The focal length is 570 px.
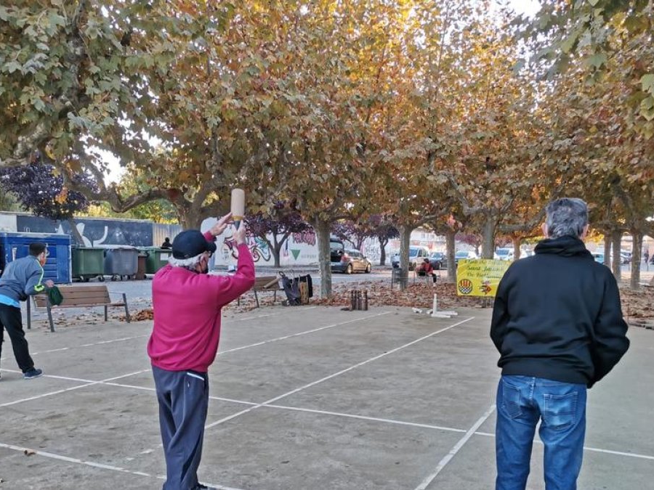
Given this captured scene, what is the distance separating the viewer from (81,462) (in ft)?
14.2

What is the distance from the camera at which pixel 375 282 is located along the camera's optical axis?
28.5 meters

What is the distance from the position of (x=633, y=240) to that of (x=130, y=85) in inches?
912

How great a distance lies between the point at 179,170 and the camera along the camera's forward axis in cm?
1282

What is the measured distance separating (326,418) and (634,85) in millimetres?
6230

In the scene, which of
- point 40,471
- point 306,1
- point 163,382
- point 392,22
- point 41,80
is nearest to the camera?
point 163,382

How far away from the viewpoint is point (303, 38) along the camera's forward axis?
12330 millimetres

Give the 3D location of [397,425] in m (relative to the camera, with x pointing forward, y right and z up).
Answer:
(5.23, 0.65, -1.66)

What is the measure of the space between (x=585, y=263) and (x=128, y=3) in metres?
7.65

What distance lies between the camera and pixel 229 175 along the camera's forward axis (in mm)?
12331

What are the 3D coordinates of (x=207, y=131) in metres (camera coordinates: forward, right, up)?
(11.02, -2.30, 2.18)

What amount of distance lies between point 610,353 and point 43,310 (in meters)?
14.9

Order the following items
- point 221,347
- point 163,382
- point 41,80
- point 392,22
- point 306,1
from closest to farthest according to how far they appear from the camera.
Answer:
1. point 163,382
2. point 41,80
3. point 221,347
4. point 306,1
5. point 392,22

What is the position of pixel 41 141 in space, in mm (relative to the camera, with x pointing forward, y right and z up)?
(9546, -4711, 1706)

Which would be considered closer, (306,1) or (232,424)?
(232,424)

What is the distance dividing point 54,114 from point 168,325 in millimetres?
5369

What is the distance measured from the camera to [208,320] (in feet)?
11.2

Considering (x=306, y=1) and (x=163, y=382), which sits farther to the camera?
(x=306, y=1)

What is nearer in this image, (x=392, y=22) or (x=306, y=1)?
(x=306, y=1)

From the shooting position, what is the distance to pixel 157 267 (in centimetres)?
2893

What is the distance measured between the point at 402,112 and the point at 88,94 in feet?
33.0

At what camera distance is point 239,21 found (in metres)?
12.2

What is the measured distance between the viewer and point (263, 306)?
1613cm
